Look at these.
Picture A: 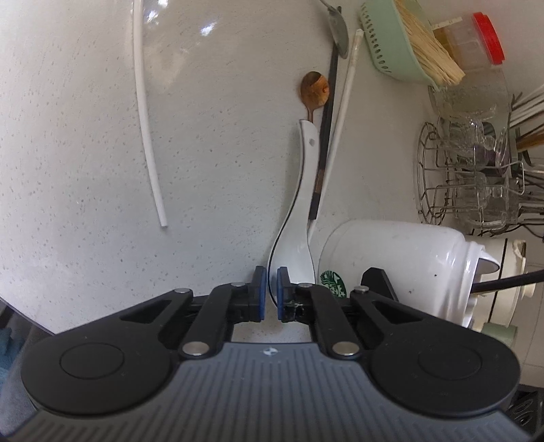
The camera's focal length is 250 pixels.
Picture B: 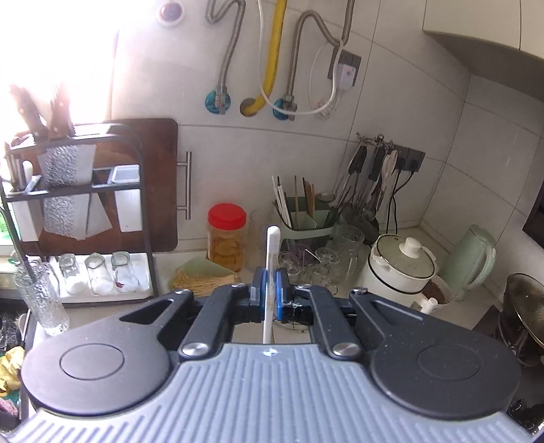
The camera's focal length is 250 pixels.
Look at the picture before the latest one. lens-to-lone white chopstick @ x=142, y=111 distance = 5 in
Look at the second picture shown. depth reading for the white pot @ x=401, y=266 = 20 in
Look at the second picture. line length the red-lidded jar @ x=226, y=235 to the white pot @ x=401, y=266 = 16 in
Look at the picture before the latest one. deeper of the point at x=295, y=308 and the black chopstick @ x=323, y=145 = the black chopstick @ x=323, y=145
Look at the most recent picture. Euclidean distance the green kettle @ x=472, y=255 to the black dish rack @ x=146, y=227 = 35 in
